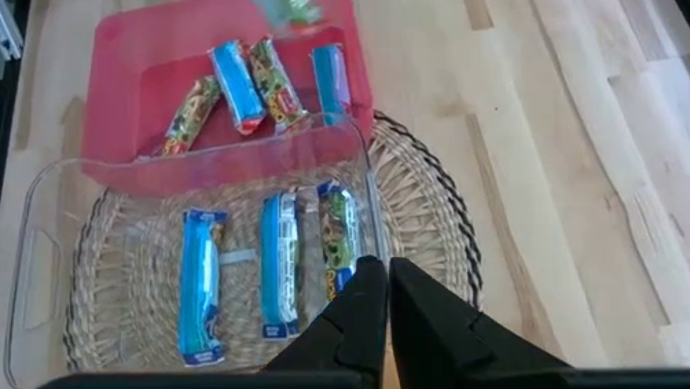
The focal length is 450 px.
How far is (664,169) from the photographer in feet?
1.280

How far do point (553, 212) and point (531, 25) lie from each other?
0.206m

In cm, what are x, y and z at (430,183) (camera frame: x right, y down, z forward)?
(7.9, -1.0, 40.8)

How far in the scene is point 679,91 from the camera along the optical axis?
1.365 feet

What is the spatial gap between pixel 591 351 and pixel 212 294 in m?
0.310

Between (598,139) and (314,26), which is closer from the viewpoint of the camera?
(598,139)

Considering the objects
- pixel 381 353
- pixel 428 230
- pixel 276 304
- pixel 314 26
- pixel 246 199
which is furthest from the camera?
pixel 314 26

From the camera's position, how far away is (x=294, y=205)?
396 millimetres

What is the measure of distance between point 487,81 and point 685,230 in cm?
21.7

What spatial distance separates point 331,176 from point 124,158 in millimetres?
209

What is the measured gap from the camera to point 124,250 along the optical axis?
0.422m

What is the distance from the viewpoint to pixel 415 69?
1.513 ft

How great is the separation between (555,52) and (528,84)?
48 millimetres

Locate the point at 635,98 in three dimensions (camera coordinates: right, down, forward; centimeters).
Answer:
(27.6, -9.1, 41.9)

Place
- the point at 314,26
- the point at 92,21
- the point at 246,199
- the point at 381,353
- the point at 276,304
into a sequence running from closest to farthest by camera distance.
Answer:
1. the point at 381,353
2. the point at 276,304
3. the point at 246,199
4. the point at 314,26
5. the point at 92,21

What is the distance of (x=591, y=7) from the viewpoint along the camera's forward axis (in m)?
0.463

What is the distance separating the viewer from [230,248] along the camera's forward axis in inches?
16.11

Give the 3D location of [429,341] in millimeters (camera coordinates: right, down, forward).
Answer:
(14, 24, 72)

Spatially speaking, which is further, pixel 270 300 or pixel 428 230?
pixel 428 230

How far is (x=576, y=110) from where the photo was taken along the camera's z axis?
422mm

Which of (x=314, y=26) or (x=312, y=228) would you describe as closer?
(x=312, y=228)

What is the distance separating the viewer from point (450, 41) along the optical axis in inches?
18.44
